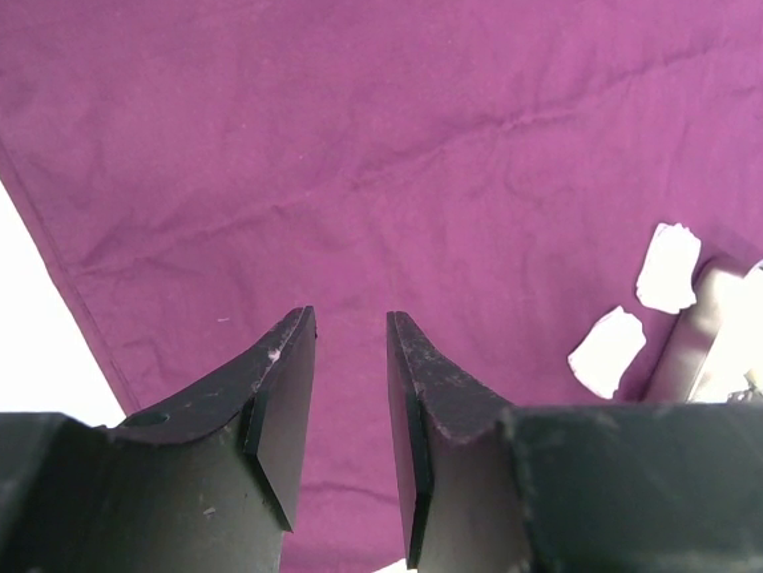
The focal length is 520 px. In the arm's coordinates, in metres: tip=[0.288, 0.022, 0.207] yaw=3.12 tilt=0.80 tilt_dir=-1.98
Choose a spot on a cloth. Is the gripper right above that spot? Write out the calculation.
Cloth: pixel (379, 108)
Spot straight below the gripper: (249, 240)
Offset right in the image ≈ 0.087 m
Offset up in the image ≈ 0.084 m
Image right, in the arm's axes = (cos(yaw), sin(yaw)) = (cos(3.12), sin(3.12)) = (-1.000, 0.022)
Image up, in the arm's axes = (-sin(yaw), cos(yaw)) = (-0.022, -1.000)
Move = offset right * image right + offset up * image up = 0.087 * (-1.000, 0.022) + 0.084 * (-0.022, -1.000) = (-0.089, -0.082) m
New position = tip + move = (0.288, 0.022) + (-0.089, -0.082) = (0.199, -0.060) m
Distance to move = sqrt((-0.089)^2 + (-0.082)^2) = 0.121 m
Lined up (within 0.02 m)? 0.121 >= 0.02, so no
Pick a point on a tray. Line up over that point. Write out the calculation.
Tray: pixel (722, 334)
Spot straight below the gripper: (249, 240)
Offset right in the image ≈ 0.398 m
Offset up in the image ≈ -0.099 m
Image right, in the arm's axes = (cos(yaw), sin(yaw)) = (cos(3.12), sin(3.12)) = (-1.000, 0.022)
Image up, in the arm's axes = (-sin(yaw), cos(yaw)) = (-0.022, -1.000)
Move = offset right * image right + offset up * image up = 0.398 * (-1.000, 0.022) + (-0.099) * (-0.022, -1.000) = (-0.396, 0.108) m
New position = tip + move = (0.288, 0.022) + (-0.396, 0.108) = (-0.108, 0.130) m
Distance to move = sqrt((-0.396)^2 + 0.108^2) = 0.410 m
Lined up before moving (within 0.02 m)? 0.410 >= 0.02, so no
